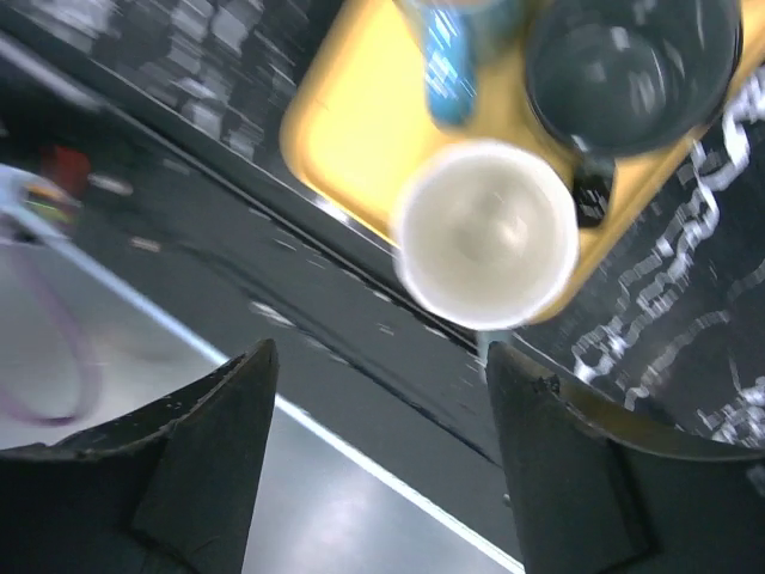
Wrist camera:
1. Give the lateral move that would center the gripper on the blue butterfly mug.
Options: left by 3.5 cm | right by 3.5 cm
right by 3.5 cm
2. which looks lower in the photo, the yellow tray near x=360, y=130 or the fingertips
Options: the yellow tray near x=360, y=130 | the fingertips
the fingertips
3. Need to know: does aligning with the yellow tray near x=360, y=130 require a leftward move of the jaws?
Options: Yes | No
Yes
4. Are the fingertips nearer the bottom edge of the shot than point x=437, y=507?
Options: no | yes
no
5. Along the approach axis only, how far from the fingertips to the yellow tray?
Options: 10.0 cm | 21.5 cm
21.5 cm
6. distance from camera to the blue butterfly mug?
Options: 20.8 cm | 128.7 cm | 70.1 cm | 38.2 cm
20.8 cm
